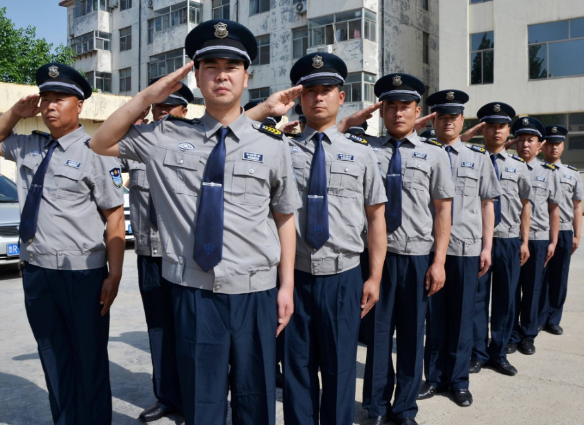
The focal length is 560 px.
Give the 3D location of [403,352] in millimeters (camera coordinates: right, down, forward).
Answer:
(717, 902, 3625)

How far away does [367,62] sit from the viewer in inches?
864

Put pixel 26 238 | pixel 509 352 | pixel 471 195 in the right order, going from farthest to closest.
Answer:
pixel 509 352 → pixel 471 195 → pixel 26 238

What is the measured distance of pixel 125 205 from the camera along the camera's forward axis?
31.9 feet

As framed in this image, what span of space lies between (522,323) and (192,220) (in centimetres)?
403

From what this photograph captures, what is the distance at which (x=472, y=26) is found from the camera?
1994 centimetres

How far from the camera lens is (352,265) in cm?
304

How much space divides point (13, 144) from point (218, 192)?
1.56 metres

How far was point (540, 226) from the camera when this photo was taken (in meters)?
5.57

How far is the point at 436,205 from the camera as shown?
366 centimetres

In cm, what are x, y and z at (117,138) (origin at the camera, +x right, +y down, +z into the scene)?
(-71, -30, 228)

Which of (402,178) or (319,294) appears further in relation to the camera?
(402,178)

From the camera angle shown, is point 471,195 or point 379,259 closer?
point 379,259

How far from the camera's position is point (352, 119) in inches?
142

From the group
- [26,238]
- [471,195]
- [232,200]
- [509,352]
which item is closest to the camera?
[232,200]

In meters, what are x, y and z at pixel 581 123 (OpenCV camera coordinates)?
(9.60, -2.98, 18.69)

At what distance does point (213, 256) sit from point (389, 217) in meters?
1.68

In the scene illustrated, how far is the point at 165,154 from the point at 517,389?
319 centimetres

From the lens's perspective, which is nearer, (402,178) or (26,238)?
(26,238)

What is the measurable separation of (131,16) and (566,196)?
93.7 ft

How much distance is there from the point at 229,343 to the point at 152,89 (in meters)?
1.05

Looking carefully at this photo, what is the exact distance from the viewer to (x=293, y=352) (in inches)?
117

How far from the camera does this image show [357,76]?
22.2 m
